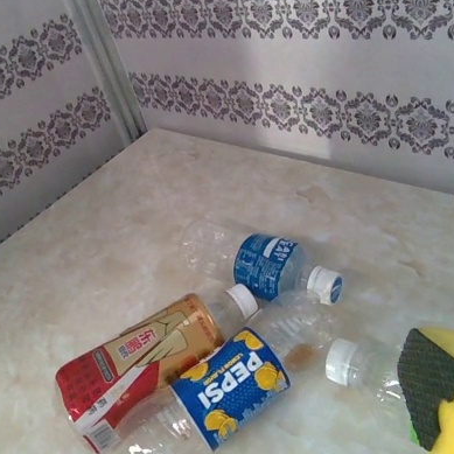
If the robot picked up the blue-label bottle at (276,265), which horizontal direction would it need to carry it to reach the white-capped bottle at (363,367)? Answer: Right
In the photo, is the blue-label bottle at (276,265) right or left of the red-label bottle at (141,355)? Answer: Right
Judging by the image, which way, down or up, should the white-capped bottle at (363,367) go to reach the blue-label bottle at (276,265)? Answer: Up
